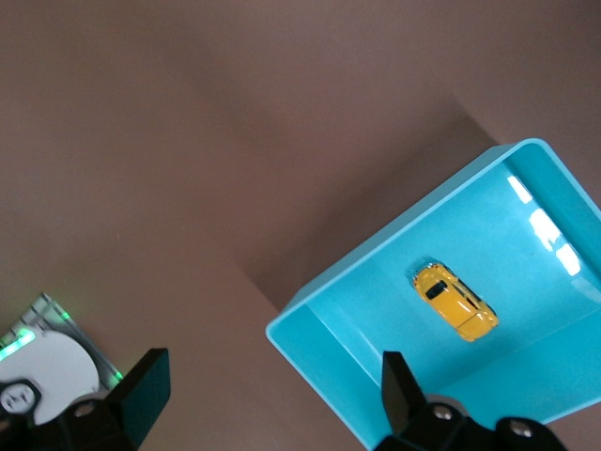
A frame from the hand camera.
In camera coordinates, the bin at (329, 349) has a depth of 18.3 inches.
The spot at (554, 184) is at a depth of 12.7 inches.
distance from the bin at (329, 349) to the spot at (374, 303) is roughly 3.2 inches
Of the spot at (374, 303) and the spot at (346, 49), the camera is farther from the spot at (374, 303).
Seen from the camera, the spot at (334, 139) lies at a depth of 16.6 inches.
